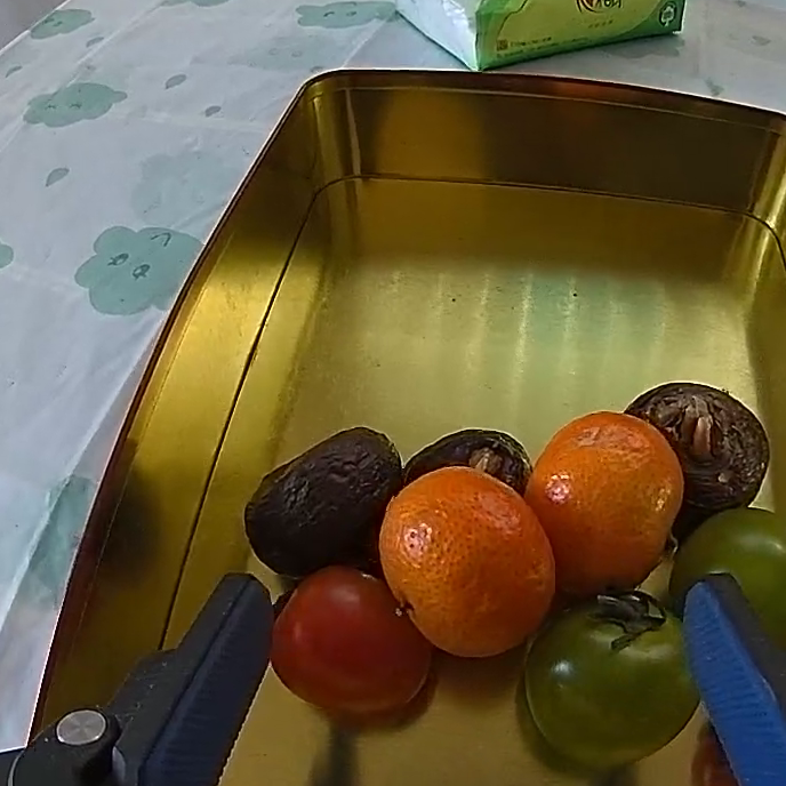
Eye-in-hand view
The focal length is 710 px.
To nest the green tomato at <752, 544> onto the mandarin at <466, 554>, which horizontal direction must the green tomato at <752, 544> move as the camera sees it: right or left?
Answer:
left
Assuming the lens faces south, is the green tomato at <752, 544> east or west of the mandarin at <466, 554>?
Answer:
west
